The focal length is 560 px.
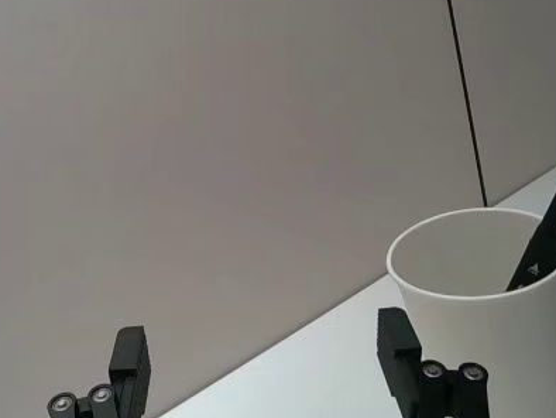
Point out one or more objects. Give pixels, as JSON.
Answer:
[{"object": "cup", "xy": [493, 357]}]

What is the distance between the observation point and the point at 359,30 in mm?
437

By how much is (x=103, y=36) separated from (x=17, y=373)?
0.217m

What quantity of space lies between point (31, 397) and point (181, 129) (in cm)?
19.6

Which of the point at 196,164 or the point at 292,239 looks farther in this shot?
the point at 292,239

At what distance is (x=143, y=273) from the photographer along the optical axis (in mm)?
378

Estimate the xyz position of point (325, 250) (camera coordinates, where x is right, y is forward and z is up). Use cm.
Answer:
(3.7, 45.7, -3.3)

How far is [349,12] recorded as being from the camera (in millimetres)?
429

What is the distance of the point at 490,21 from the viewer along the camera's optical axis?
0.512 meters

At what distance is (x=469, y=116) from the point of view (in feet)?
1.717

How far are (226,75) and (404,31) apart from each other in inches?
6.75

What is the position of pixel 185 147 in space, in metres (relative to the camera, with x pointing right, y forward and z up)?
(-0.064, 0.378, 0.042)

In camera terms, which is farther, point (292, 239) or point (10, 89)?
point (292, 239)

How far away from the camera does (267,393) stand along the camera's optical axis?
1.306 ft

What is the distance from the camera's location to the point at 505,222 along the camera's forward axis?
0.321 m

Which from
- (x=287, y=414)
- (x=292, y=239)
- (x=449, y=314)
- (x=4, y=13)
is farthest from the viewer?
(x=292, y=239)

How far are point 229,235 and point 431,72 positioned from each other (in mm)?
232

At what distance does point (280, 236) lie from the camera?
43.1 centimetres
